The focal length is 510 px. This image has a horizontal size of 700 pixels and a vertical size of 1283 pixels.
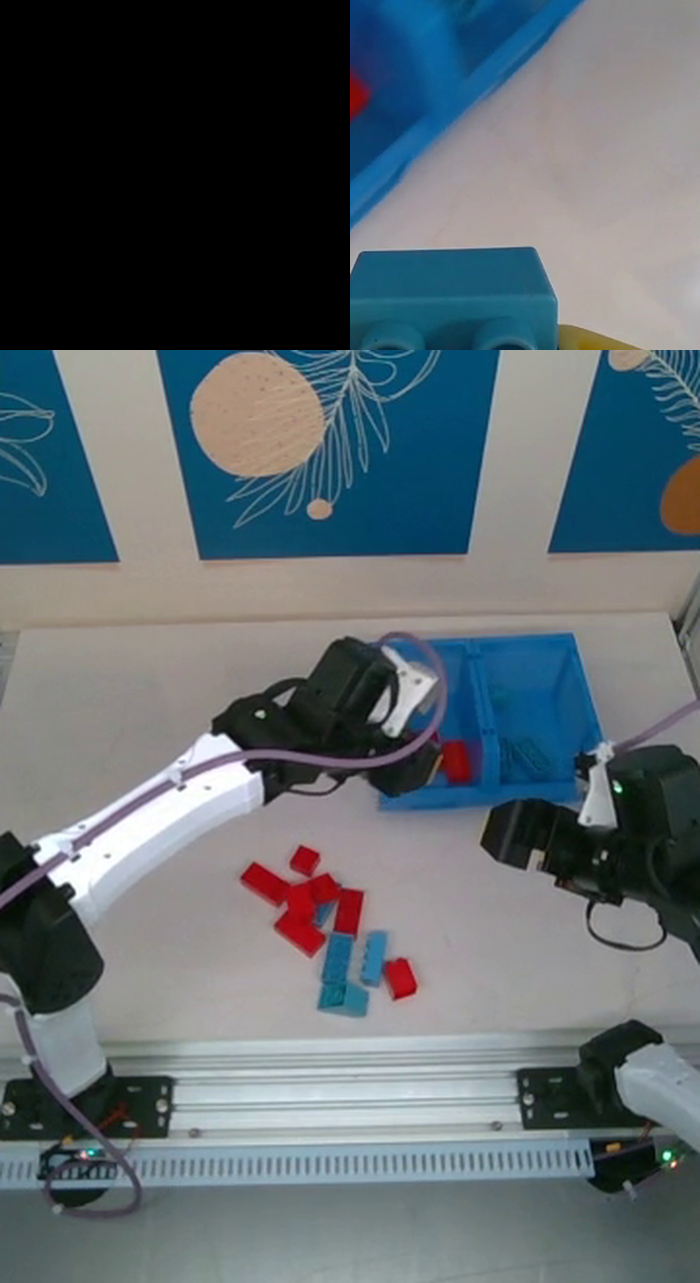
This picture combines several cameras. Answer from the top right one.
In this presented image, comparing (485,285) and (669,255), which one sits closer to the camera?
(485,285)

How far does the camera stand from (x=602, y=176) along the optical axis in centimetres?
39.0

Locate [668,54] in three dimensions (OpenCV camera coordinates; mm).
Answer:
(118, -102, 448)

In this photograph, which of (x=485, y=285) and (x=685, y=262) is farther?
(x=685, y=262)

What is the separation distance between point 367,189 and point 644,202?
0.21 metres

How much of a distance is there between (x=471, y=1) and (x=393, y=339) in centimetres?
33.6

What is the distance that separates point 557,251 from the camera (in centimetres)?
36.0

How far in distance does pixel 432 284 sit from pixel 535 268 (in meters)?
0.02

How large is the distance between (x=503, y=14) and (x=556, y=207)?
0.15 m

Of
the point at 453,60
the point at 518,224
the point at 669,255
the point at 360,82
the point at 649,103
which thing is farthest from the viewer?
the point at 649,103

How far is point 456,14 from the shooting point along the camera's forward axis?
1.201 feet

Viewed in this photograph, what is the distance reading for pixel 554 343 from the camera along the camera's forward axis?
7.7 centimetres

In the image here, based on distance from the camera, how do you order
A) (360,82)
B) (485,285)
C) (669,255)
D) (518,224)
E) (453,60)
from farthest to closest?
(669,255) → (518,224) → (360,82) → (453,60) → (485,285)

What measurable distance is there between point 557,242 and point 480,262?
0.915 ft

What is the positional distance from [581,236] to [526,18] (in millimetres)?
173

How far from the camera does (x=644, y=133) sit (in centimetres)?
41.5

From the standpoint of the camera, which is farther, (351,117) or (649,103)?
(649,103)

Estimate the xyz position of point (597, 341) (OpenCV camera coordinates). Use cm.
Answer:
(1.1, 2.6, 8.4)

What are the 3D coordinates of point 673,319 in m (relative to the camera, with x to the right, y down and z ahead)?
(0.101, 0.100, 0.376)

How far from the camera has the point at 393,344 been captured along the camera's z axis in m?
0.07

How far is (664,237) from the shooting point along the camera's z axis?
1.289 feet

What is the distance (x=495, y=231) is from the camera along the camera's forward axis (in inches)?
13.71

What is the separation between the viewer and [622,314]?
0.36m
